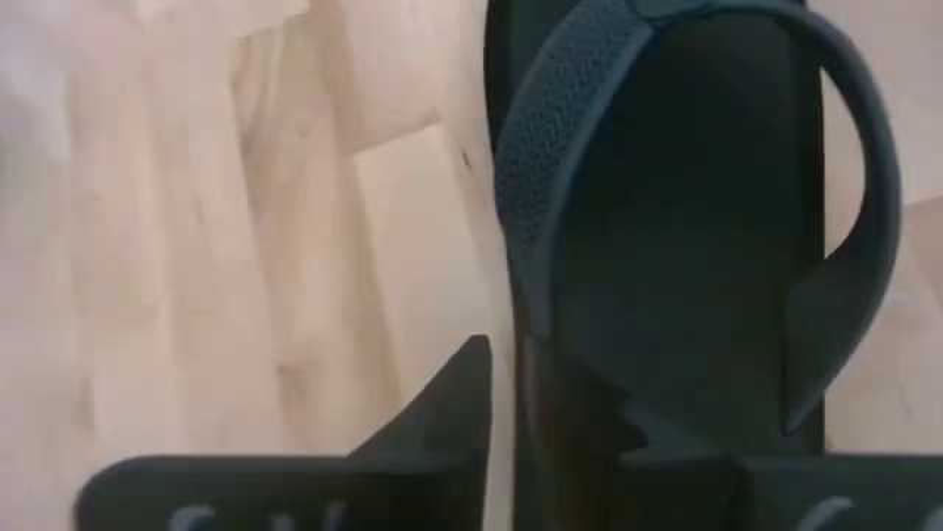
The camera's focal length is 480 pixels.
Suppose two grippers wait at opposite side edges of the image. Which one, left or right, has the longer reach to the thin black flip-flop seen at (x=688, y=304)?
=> Left
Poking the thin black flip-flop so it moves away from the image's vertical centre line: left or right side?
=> Left
